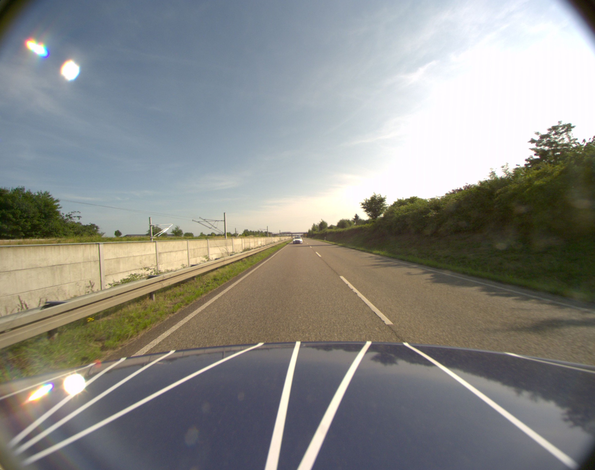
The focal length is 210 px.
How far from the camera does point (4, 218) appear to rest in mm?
35767

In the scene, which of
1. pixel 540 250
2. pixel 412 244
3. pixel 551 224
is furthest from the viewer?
pixel 412 244

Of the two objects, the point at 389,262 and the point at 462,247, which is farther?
the point at 462,247

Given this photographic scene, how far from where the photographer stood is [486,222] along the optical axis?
43.8 ft

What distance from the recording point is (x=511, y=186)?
11.1 m

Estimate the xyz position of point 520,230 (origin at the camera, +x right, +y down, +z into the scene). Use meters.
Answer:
(10.48, -0.31, 9.84)

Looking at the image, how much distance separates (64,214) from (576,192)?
73019mm

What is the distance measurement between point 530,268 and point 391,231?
58.8ft

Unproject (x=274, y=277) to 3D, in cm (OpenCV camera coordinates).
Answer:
(-100, 166, 869)

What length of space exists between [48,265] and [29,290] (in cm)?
126

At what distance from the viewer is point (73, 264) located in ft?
37.0

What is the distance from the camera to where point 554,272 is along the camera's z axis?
6687 mm

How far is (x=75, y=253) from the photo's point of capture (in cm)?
1141

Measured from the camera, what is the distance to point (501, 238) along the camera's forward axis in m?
10.8

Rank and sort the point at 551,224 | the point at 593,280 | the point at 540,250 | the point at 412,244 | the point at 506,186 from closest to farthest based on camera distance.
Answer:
the point at 593,280
the point at 540,250
the point at 551,224
the point at 506,186
the point at 412,244

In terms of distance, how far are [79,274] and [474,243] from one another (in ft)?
72.1

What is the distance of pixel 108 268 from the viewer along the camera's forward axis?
1325 cm

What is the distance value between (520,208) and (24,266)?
2273cm

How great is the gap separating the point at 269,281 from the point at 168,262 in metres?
15.7

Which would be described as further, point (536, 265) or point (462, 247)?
point (462, 247)

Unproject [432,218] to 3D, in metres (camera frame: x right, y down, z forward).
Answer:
(11.37, -1.61, 17.75)

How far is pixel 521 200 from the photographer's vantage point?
1081 cm
